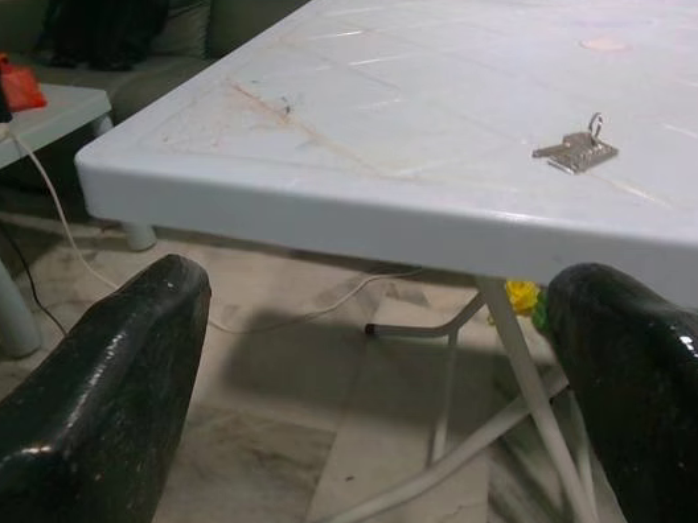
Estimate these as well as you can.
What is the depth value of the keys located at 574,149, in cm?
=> 33.3
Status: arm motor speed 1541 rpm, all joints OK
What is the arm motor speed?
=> 1541 rpm
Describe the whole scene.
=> A white table with metal legs stands on a pale marble-like floor, with keys on its top. Two dark gripper fingers reach in from the lower left and right. Behind are a sofa and a smaller white table with something red on it, and a pale cable runs across the floor.
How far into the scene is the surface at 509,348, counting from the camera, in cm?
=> 58.3
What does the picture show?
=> A small bunch of keys lies on a white table, with two dark gripper fingers in the foreground.
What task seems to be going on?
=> Probably picking up the keys
